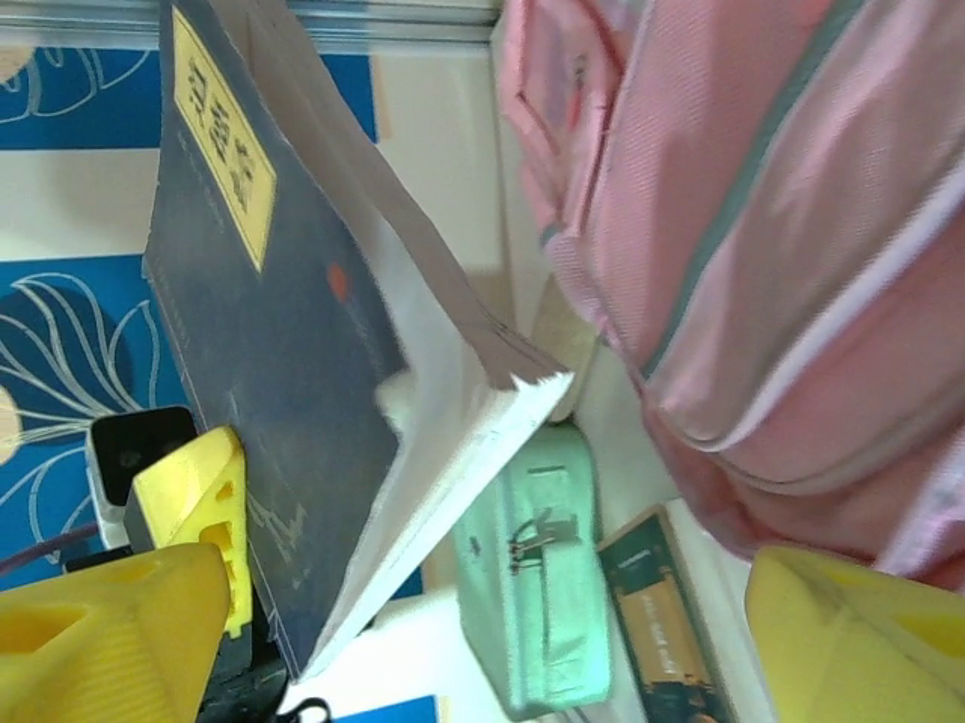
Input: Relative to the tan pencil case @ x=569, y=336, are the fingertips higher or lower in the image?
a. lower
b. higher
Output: a.
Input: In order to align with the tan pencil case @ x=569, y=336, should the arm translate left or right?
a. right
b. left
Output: a.
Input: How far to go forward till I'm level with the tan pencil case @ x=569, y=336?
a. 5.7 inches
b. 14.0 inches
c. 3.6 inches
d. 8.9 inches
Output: b.
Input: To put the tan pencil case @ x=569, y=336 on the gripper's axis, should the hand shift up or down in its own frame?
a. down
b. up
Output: a.
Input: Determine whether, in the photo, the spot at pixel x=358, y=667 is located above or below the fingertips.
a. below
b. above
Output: a.
